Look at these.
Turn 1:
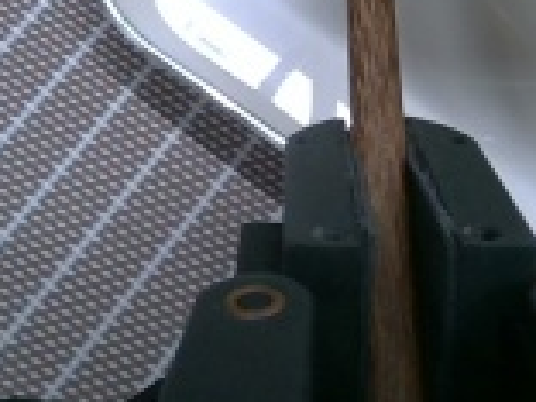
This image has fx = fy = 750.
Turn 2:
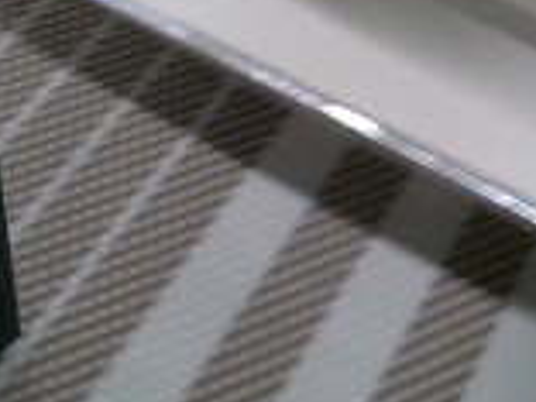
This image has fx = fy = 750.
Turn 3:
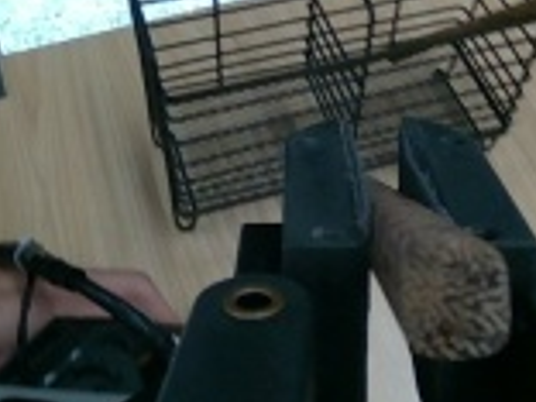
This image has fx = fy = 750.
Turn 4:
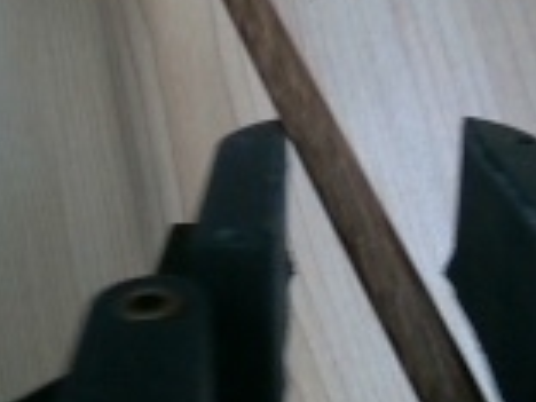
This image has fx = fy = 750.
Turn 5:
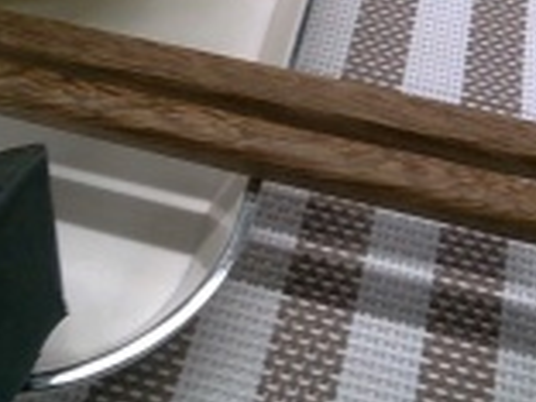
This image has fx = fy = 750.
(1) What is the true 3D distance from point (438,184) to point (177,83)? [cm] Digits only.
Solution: 4.0
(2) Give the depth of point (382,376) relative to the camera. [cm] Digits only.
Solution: 11.3
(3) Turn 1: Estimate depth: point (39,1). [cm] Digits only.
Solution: 15.1
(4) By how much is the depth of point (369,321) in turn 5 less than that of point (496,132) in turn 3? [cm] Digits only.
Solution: 32.0
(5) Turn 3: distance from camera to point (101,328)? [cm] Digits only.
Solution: 29.1
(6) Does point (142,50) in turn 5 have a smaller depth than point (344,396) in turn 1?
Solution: No
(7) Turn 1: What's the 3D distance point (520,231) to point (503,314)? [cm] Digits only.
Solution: 0.9
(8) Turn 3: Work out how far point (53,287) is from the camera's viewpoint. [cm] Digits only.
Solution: 31.0
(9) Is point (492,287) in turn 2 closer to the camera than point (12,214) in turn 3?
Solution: Yes
